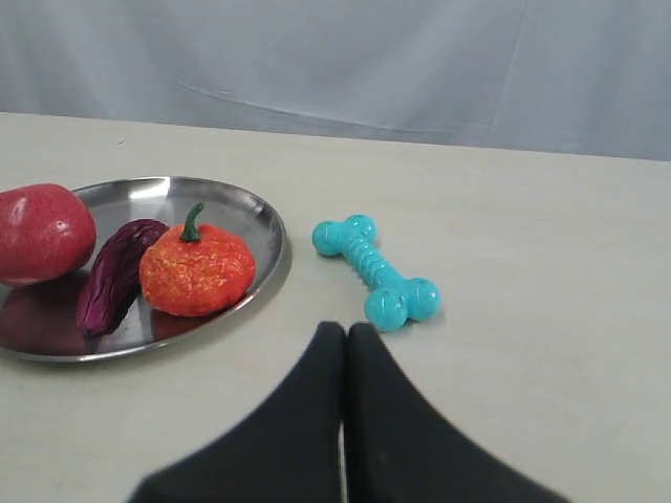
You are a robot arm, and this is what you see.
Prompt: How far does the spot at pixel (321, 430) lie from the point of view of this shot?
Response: 0.071 m

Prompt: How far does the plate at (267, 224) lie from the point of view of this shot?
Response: 0.478 m

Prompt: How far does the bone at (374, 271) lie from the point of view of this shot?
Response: 0.404 m

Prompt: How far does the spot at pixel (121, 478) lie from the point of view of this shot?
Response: 0.285 m

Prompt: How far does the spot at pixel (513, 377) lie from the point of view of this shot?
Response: 0.345 m

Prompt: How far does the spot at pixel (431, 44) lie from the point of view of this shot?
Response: 0.910 m

